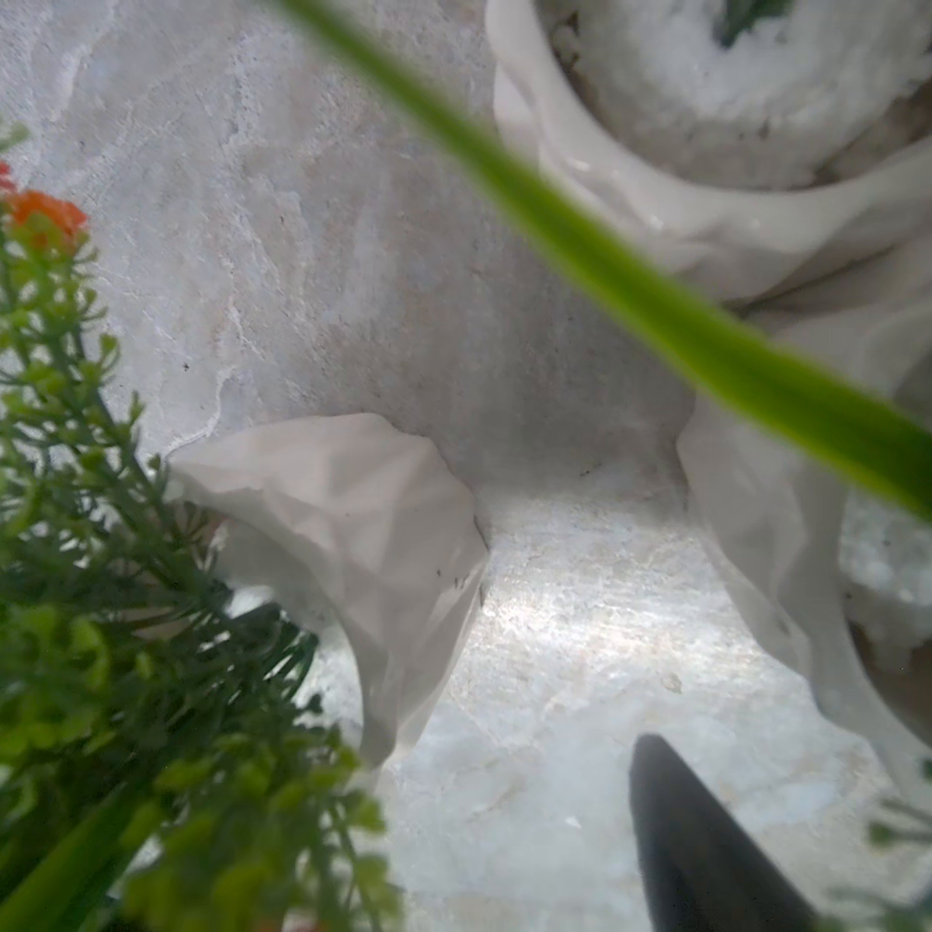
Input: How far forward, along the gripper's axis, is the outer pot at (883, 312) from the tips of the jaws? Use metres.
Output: 0.011 m
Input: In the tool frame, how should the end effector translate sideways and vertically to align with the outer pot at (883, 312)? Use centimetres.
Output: right 5.5 cm / up 7.3 cm
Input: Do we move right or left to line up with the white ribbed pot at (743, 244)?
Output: right
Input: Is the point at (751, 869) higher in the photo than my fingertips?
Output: no
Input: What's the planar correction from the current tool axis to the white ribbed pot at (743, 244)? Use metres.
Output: right 0.037 m / up 0.081 m
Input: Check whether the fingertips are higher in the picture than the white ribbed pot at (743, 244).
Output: no
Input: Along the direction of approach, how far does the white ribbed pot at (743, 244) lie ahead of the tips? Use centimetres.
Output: 1.7 cm
